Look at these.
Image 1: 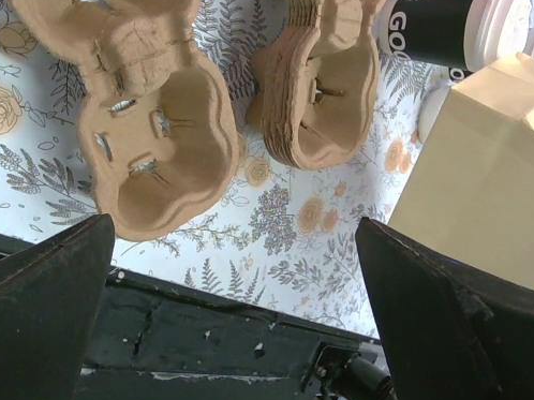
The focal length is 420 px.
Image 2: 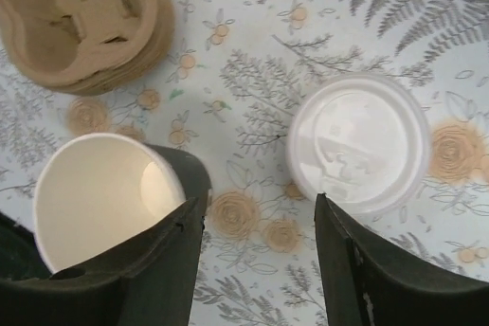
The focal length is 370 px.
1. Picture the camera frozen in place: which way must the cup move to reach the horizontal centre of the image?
right
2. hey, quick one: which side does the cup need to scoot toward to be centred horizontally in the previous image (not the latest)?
left
